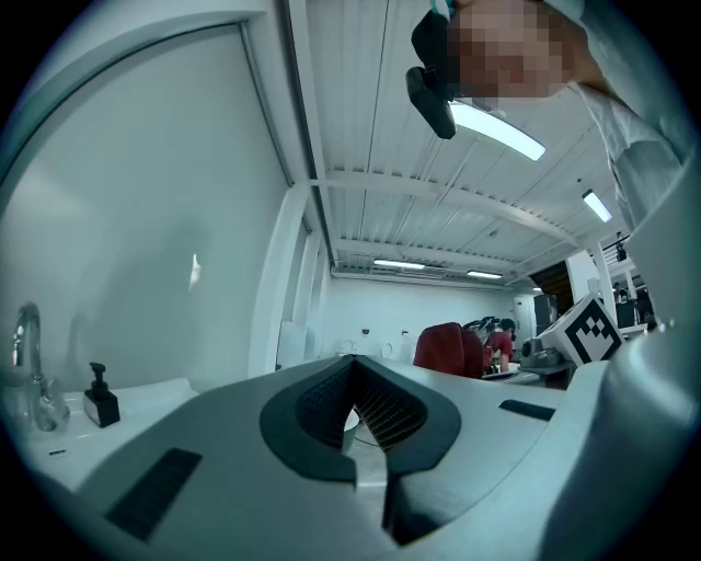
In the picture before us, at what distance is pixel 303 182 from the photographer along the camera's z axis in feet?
5.76

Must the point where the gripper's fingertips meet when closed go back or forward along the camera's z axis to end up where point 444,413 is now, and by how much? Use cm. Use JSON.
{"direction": "back", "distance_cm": 6.2}

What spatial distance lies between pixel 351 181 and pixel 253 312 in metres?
1.82

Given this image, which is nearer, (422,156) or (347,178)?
(422,156)

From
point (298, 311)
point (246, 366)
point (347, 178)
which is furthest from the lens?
point (298, 311)

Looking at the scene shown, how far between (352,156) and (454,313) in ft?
15.25

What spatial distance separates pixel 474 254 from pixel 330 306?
392.7cm

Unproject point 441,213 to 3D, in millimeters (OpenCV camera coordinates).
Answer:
(1462, -1059, 2397)

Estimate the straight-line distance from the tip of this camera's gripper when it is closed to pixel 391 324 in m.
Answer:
4.43

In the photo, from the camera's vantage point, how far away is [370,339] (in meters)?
4.14

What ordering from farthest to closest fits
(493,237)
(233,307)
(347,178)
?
(493,237) → (347,178) → (233,307)

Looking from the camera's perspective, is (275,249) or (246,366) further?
(275,249)

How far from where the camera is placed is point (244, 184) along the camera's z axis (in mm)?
941

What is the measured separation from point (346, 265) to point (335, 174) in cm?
272.0

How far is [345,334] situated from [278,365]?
7.375 ft

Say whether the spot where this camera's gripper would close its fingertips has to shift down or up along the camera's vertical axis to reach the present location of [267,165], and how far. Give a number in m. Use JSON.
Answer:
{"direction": "up", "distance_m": 1.035}

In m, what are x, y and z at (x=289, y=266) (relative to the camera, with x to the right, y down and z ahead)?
(-0.650, -0.113, 1.632)

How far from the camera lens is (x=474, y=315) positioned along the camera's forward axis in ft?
13.92

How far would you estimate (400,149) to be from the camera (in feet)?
5.04

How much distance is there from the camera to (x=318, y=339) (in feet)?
11.08

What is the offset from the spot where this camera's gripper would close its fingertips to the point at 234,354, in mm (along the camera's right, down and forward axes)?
(-849, 497, 855)

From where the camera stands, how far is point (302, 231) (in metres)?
2.51

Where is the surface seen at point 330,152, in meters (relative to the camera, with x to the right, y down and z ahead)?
(-0.264, -1.479, 1.660)

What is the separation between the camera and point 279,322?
4.763 ft

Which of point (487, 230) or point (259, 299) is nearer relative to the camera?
point (259, 299)

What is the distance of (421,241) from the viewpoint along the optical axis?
330.9 centimetres

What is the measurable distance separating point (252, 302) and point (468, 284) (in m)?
5.16
